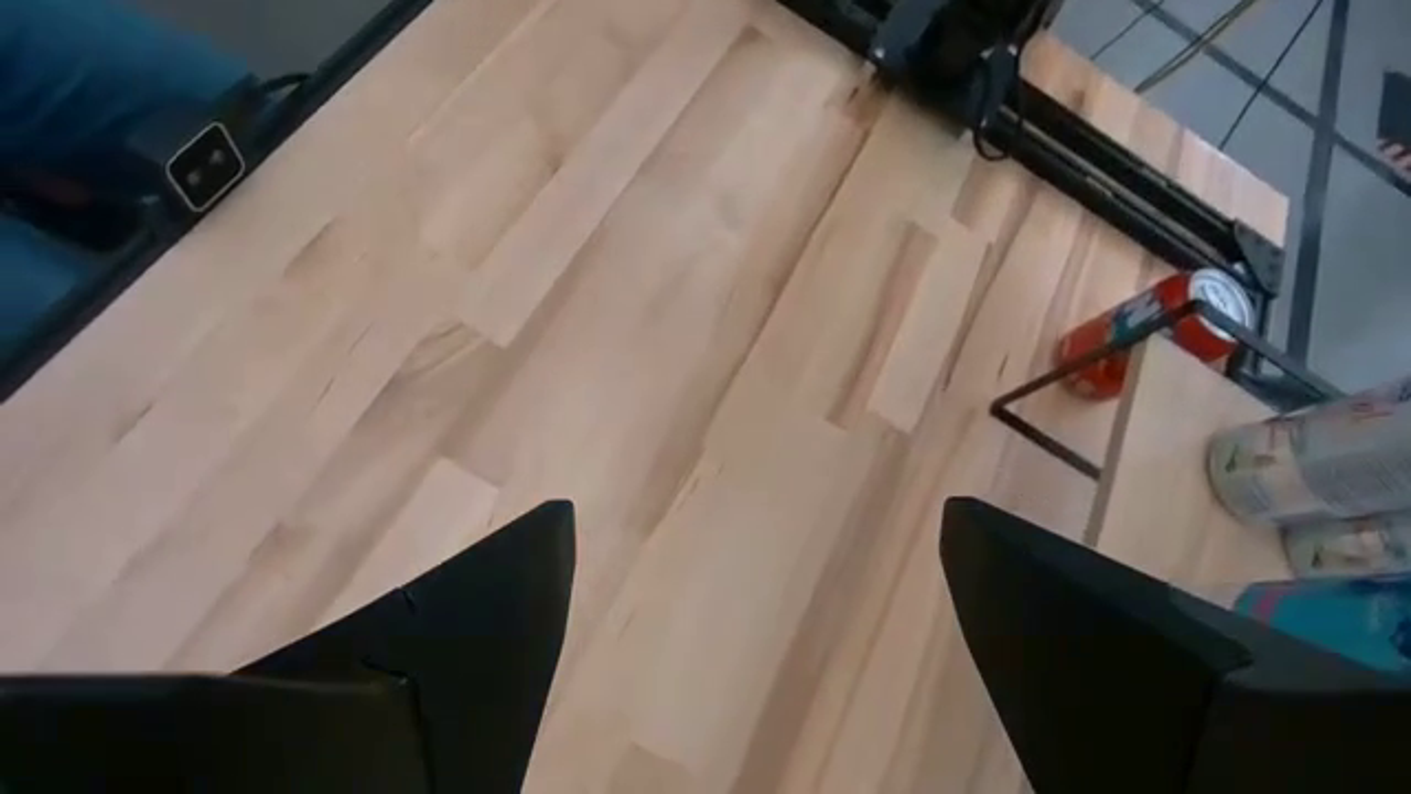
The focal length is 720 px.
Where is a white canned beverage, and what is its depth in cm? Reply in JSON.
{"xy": [1310, 466], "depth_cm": 34.5}
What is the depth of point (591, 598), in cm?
42.5
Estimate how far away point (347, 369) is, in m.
0.429
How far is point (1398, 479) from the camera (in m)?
0.318
